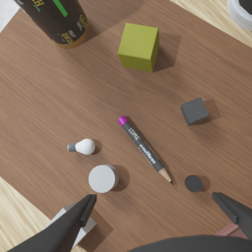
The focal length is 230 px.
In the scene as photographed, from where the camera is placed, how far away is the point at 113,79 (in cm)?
33.8

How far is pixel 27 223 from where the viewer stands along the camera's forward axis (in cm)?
33.1

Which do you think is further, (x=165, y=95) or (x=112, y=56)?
(x=112, y=56)

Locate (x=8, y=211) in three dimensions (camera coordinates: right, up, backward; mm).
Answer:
(-167, -123, -339)

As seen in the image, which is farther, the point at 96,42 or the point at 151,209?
the point at 96,42

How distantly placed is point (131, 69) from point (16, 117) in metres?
0.189

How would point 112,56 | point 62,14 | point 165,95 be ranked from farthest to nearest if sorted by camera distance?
point 112,56 > point 165,95 > point 62,14

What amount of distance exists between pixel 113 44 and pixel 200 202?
25.9cm

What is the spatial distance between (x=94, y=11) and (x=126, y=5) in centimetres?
5.0

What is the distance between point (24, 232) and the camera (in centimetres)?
33.0

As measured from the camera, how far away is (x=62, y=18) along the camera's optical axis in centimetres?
29.1

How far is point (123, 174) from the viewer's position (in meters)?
0.316

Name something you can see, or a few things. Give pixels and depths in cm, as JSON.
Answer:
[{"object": "cube", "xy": [194, 111], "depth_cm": 28.5}, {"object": "bulb", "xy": [82, 147], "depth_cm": 30.9}, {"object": "marker", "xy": [143, 147], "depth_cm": 30.3}, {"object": "cylinder", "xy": [103, 178], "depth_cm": 29.4}, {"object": "cap", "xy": [193, 184], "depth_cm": 28.1}]

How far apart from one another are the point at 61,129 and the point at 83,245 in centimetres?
16.3

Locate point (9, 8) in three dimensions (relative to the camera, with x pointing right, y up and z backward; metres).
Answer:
(-0.679, 0.685, -1.382)

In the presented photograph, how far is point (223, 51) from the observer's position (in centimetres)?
31.5

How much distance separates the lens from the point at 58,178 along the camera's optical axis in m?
0.331

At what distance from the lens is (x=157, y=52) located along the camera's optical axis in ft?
1.090
